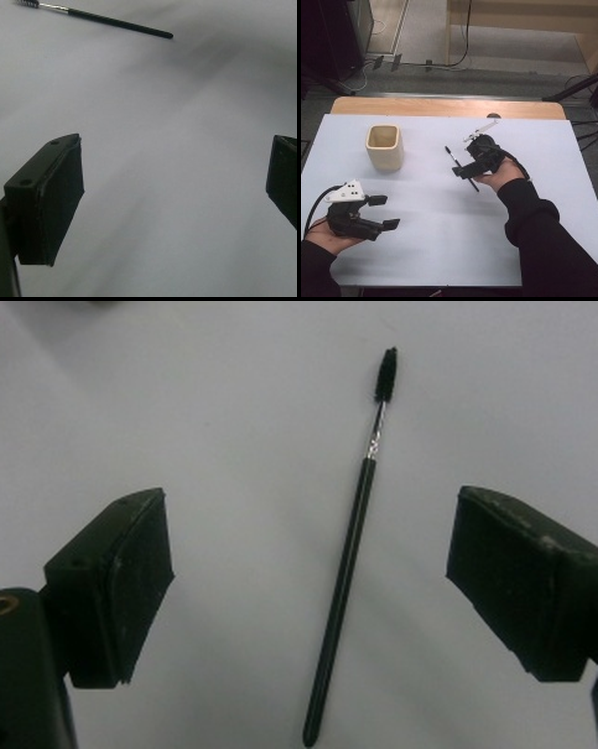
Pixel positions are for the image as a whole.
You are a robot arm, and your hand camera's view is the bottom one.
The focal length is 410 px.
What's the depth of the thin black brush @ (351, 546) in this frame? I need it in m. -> ~0.166 m.
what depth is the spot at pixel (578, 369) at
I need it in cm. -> ~18.6 cm.
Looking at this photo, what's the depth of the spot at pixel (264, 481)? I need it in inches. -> ~7.0 in.
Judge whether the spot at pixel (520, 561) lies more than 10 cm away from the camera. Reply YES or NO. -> NO.
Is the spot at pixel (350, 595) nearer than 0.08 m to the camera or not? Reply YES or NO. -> NO.
